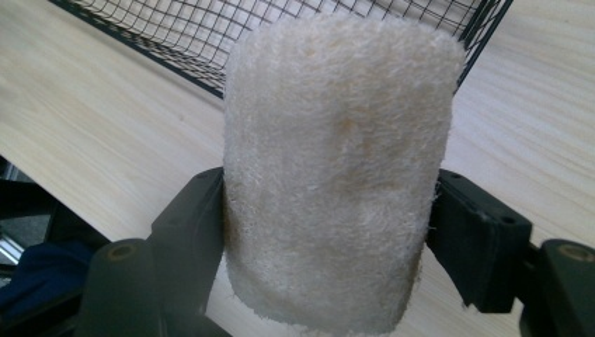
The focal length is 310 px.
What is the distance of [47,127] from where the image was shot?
323 millimetres

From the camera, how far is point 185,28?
27.4 cm

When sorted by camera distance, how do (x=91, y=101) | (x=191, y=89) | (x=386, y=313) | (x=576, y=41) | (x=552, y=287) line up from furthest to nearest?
1. (x=91, y=101)
2. (x=191, y=89)
3. (x=576, y=41)
4. (x=386, y=313)
5. (x=552, y=287)

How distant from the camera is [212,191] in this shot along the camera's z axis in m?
0.083

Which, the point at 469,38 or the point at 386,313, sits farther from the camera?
the point at 469,38

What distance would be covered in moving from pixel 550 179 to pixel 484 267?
0.196 meters

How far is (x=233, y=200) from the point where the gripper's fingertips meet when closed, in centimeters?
4.2

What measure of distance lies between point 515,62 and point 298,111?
0.731ft

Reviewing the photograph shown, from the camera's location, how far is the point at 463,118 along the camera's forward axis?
22.3cm

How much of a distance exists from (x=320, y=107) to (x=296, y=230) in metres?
0.029

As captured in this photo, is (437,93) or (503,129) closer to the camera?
(437,93)

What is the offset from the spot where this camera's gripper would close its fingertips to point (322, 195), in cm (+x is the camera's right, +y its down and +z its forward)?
(-0.3, 0.0, -4.5)

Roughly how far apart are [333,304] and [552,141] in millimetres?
220

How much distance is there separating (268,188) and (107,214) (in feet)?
1.008

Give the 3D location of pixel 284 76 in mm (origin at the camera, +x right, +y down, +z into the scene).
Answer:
(-3, -18, 62)

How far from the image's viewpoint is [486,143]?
220 mm

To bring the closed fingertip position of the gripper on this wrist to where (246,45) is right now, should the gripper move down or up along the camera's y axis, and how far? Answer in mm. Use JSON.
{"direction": "up", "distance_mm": 33}

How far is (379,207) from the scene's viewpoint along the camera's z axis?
0.069 metres

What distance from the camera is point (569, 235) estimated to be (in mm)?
212

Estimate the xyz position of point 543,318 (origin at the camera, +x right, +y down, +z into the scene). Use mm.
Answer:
(50, 30, 61)

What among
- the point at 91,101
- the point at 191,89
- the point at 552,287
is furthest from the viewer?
the point at 91,101

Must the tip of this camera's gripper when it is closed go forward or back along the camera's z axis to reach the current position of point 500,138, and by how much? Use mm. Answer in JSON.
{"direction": "forward", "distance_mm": 105}

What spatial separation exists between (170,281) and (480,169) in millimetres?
226

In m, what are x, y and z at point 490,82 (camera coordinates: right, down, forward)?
(0.138, -0.062, 0.217)

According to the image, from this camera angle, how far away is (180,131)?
0.283m

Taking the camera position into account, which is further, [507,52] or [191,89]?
[191,89]

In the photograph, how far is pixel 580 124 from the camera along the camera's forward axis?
20.5cm
